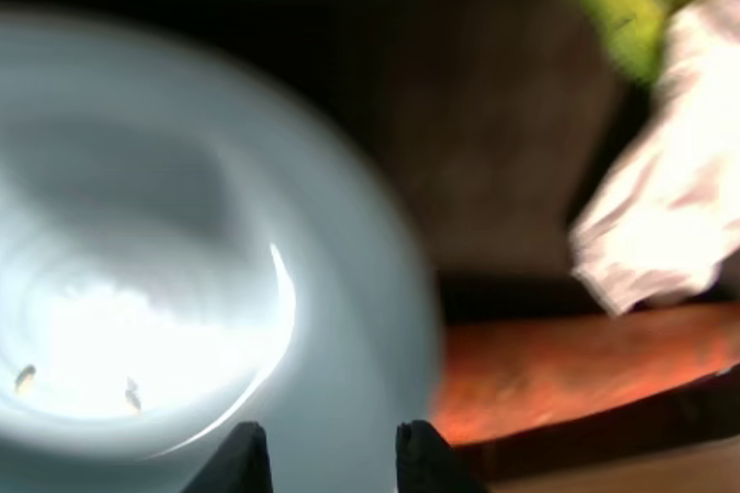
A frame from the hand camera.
distance from camera to the orange carrot (metres) = 0.135
